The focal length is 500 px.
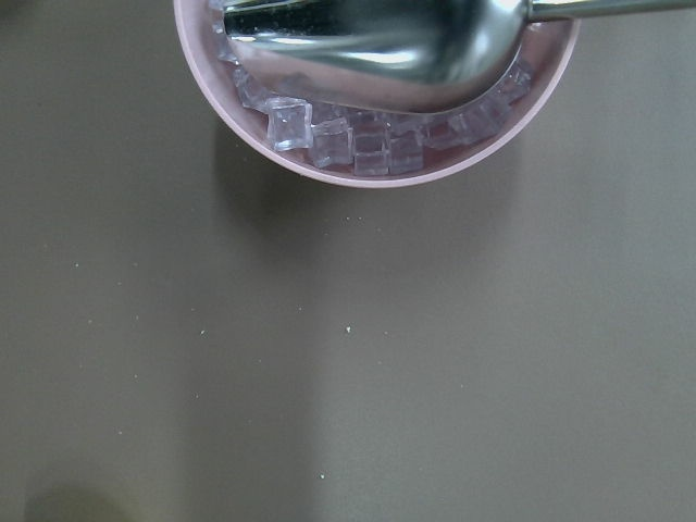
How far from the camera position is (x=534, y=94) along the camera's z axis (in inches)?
9.87

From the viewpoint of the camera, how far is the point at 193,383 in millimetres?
337

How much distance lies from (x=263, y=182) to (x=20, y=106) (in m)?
0.177

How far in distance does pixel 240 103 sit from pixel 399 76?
87 mm

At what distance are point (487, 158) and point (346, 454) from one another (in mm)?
218

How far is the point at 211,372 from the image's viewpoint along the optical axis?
33.7 cm

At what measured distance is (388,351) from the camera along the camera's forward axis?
1.096ft

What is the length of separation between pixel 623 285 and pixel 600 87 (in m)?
0.132

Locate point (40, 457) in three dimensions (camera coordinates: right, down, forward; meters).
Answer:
(-0.209, 0.134, 0.338)

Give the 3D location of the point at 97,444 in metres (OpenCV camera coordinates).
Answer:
(-0.170, 0.124, 0.338)

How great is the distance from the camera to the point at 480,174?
33.5 cm

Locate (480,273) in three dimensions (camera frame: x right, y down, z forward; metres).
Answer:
(0.087, 0.009, 0.333)

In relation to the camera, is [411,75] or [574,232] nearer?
[411,75]

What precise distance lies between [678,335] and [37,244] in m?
0.432

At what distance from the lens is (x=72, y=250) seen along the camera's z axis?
341mm

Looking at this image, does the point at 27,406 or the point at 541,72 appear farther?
the point at 27,406

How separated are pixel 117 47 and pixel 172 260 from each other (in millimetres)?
151

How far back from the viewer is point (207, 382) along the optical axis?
1.104ft

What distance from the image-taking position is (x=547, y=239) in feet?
1.091

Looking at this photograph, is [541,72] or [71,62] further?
[71,62]

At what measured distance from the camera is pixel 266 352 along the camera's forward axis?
0.336m
